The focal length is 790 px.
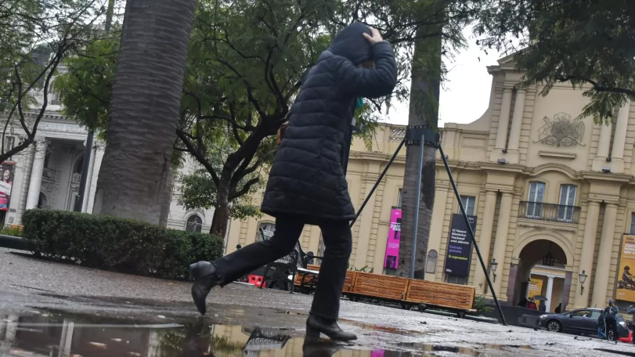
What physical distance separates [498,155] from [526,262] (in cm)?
714

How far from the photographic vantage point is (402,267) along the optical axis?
17.8 m

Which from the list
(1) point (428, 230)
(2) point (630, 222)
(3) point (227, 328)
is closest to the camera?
(3) point (227, 328)

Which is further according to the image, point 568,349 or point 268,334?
point 568,349

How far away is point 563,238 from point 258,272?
78.4ft

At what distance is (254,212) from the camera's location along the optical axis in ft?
112

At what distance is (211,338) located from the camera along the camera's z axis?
3.84 m

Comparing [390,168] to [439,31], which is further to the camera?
[390,168]

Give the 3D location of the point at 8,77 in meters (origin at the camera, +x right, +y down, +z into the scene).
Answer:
(-8.40, -2.75, 21.62)

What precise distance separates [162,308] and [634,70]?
6.81 m

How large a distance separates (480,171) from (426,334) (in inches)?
1650

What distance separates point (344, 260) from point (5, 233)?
1437 centimetres

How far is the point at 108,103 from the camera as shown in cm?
1730

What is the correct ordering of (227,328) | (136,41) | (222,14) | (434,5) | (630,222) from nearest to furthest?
(227,328), (136,41), (434,5), (222,14), (630,222)

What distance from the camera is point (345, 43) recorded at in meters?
4.65

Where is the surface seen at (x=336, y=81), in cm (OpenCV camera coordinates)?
(11, -55, 451)

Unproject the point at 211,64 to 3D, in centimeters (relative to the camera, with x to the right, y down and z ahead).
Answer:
(-212, -228, 1585)

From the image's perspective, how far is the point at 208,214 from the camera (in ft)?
188

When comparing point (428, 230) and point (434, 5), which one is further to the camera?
point (428, 230)

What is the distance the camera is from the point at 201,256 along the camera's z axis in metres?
9.89

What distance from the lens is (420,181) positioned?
18.0 meters

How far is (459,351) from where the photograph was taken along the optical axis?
4.88 m

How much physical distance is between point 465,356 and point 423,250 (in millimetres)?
14034
